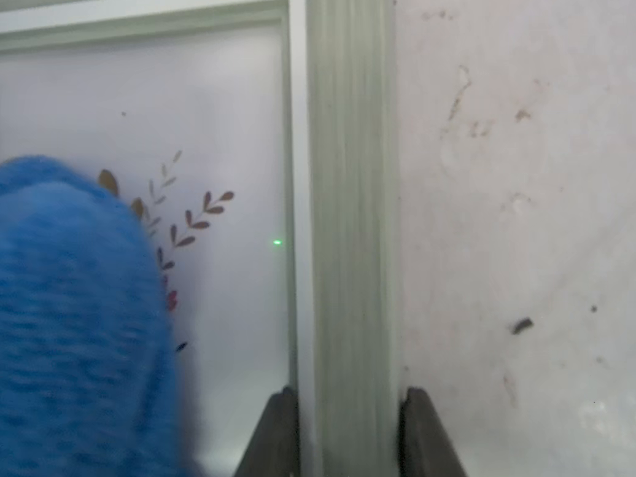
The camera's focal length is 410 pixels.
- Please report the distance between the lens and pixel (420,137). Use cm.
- 9.6cm
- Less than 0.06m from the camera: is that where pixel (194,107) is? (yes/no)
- No
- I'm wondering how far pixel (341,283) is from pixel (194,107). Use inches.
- 2.2in
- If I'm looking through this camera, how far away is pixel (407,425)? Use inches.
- 3.4in
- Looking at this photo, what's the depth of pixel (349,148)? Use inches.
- 3.5in
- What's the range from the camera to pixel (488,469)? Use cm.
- 10.2cm
